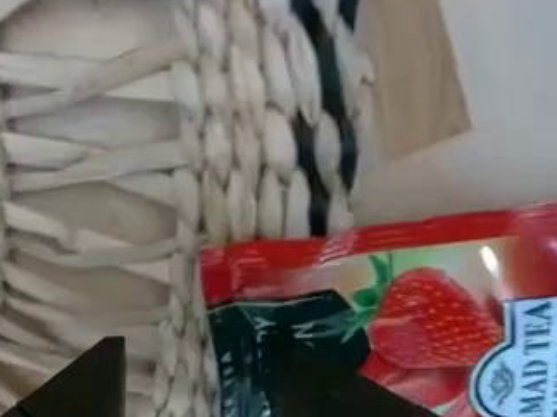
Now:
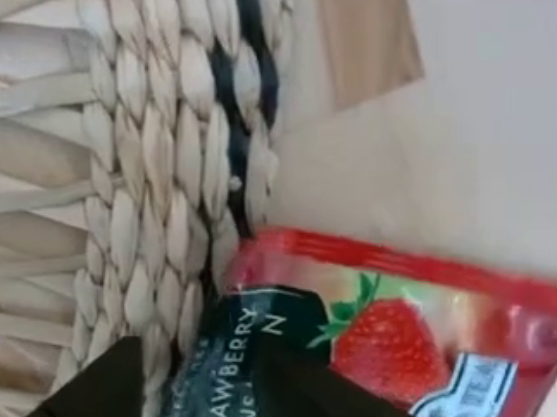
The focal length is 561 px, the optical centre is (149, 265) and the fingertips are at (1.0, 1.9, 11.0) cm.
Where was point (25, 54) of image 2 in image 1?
[120, 123]
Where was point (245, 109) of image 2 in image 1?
[325, 174]
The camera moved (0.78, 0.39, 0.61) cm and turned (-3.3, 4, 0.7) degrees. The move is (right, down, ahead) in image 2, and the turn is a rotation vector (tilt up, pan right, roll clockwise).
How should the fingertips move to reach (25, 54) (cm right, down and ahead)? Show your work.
Match in image 1: (120, 123)
Lens distortion: small
Without the rotation = (120, 123) rotated by (3.3, -4, -0.7) degrees = (78, 88)
Parallax in x = 78 − 25 = 53 px
Pixels from centre = 78 − 149 = -71 px
Depth = (focal length × move right − pixels from centre × move ahead) ÷ parallax = (561 × 0.78 − (-71) × 0.61) ÷ 53 = (437.58 − (-43.31)) ÷ 53 = 480.89 ÷ 53 = 9.1 cm
Right of the camera = (x − centre x) × depth ÷ focal length = (25 − 149) × 9.1 ÷ 561 = -2.0 cm
Down from the camera = (y − centre y) × depth ÷ focal length = (54 − 265) × 9.1 ÷ 561 = -3.4 cm
From the fingertips = (right, down, depth) − fingertips = (-2.0, -3.4, 9.1) − (1.0, 1.9, 11.0) = (-3.0, -5.3, -1.9) cm
Is that point where the fingertips would close? no
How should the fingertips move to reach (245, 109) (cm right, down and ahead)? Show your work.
Match in image 1: (325, 174)
Lens distortion: small
Without the rotation = (325, 174) rotated by (3.3, -4, -0.7) degrees = (283, 141)
Parallax in x = 283 − 245 = 38 px
Pixels from centre = 283 − 149 = 134 px
Depth = (focal length × move right − pixels from centre × move ahead) ÷ parallax = (561 × 0.78 − 134 × 0.61) ÷ 38 = (437.58 − 81.74) ÷ 38 = 355.84 ÷ 38 = 9.4 cm
Right of the camera = (x − centre x) × depth ÷ focal length = (245 − 149) × 9.4 ÷ 561 = 1.6 cm
Down from the camera = (y − centre y) × depth ÷ focal length = (109 − 265) × 9.4 ÷ 561 = -2.6 cm
From the fingertips = (right, down, depth) − fingertips = (1.6, -2.6, 9.4) − (1.0, 1.9, 11.0) = (0.6, -4.5, -1.6) cm
Is that point where the fingertips would close? no
